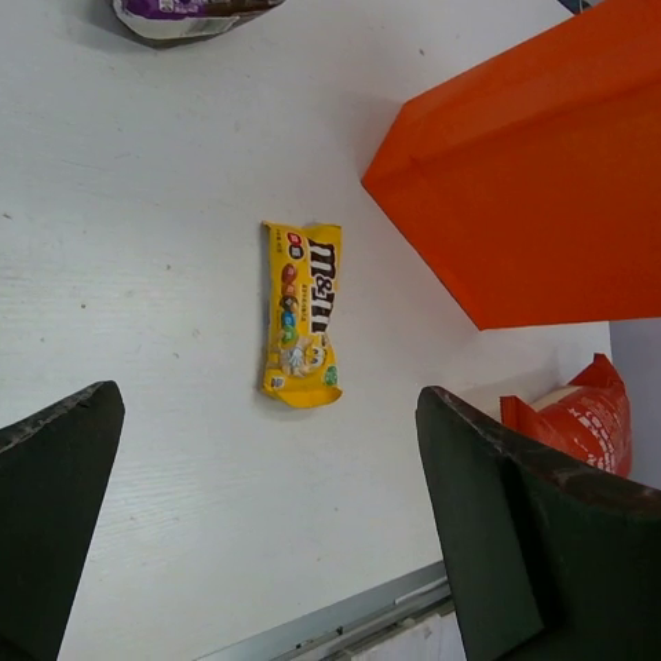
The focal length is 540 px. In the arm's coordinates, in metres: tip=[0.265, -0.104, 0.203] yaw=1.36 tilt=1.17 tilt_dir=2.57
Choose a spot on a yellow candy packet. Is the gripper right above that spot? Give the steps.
Yellow candy packet: pixel (300, 378)
Where the gripper would land: (55, 406)
Offset right in the image ≈ 0.153 m
Offset up in the image ≈ 0.022 m
Image right, in the arm's axes = (cos(yaw), sin(yaw)) = (cos(1.36), sin(1.36)) = (0.209, 0.978)
Image up, in the arm's axes = (-sin(yaw), cos(yaw)) = (-0.978, 0.209)
Move = offset right * image right + offset up * image up = 0.153 * (0.209, 0.978) + 0.022 * (-0.978, 0.209) = (0.010, 0.154) m
Goal = tip + move = (0.265, -0.104) + (0.010, 0.154) = (0.275, 0.050) m
Distance to move = sqrt(0.010^2 + 0.154^2) = 0.154 m
Lined up (within 0.02 m)? 0.154 >= 0.02, so no
